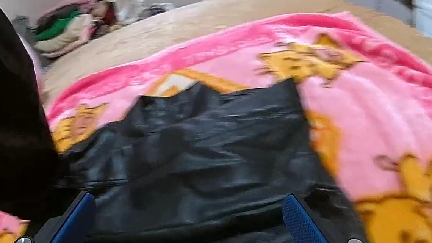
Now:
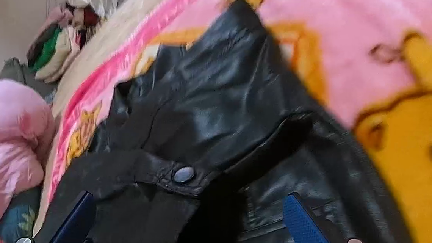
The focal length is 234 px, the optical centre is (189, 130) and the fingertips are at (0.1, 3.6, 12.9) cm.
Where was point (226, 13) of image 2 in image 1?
[276, 85]
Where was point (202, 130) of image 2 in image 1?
[237, 175]
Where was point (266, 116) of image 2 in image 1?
[298, 181]
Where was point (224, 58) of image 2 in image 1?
[270, 124]
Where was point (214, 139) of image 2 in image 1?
[248, 186]
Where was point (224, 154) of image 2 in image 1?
[252, 199]
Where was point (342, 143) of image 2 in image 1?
[349, 214]
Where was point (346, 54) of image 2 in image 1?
[358, 154]
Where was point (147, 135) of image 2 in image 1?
[169, 159]
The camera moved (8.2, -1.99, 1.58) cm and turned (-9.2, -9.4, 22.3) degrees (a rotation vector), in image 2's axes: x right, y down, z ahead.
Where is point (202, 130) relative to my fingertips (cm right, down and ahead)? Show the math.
Match in image 1: (237, 175)
Lens distortion: small
Without the rotation = (237, 175) rotated by (9.2, 9.4, -22.3) degrees = (284, 109)
Parallax in x = 284 − 202 = 82 px
Pixels from centre = 284 − 189 = 95 px
Depth = (focal length × move right − pixels from centre × move ahead) / parallax = (234 × 8.2 − 95 × 1.58) / 82 = (1918.8 − 150.1) / 82 = 1768.7 / 82 = 21.6 cm
Right of the camera = (x − centre x) × depth / focal length = (202 − 189) × 21.6 / 234 = 1.2 cm
Down from the camera = (y − centre y) × depth / focal length = (130 − 130) × 21.6 / 234 = 0.0 cm
Offset = (right, down, depth) − fingertips = (1.2, 0.0, 21.6) − (0.1, 3.6, 12.9) = (1.1, -3.6, 8.7) cm
Between the fingers? no
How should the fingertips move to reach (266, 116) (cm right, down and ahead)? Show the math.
Match in image 1: (298, 181)
Lens distortion: too large to triangulate
Estimated depth ≈ 17.1 cm
Right of the camera ≈ 5.9 cm
Down from the camera ≈ -1.1 cm
Offset = (right, down, depth) − fingertips = (5.9, -1.1, 17.1) − (0.1, 3.6, 12.9) = (5.8, -4.7, 4.2) cm
Between the fingers? no
